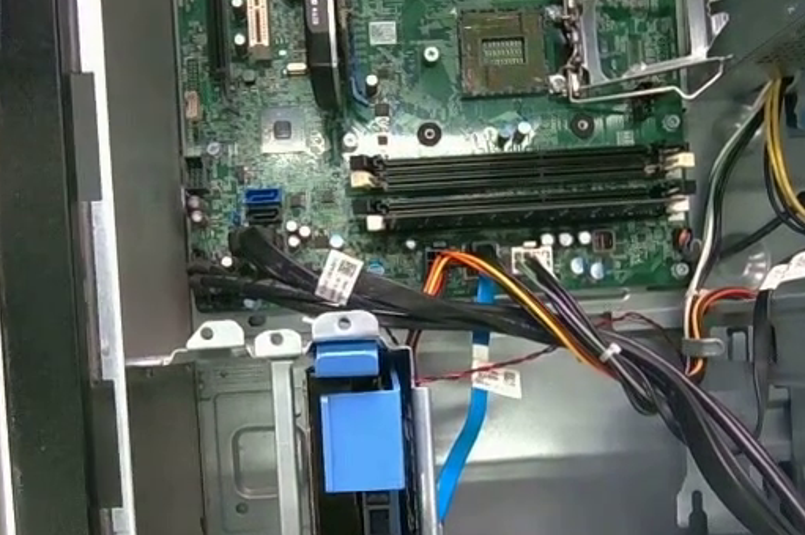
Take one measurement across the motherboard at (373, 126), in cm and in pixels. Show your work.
True size ≈ 24.4 cm
Edges: (183, 126), (682, 126)
Size in the image = 682 − 183 = 499 px
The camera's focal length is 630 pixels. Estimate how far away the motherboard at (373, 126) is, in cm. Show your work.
Depth = focal length × true size / size in the image = 630 × 24.4 / 499 = 30.8 cm
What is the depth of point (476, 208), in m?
0.291
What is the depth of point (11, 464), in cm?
14.9
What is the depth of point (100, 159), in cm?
15.5
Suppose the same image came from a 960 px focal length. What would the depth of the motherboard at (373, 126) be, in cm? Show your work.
Depth = focal length × true size / size in the image = 960 × 24.4 / 499 = 46.9 cm
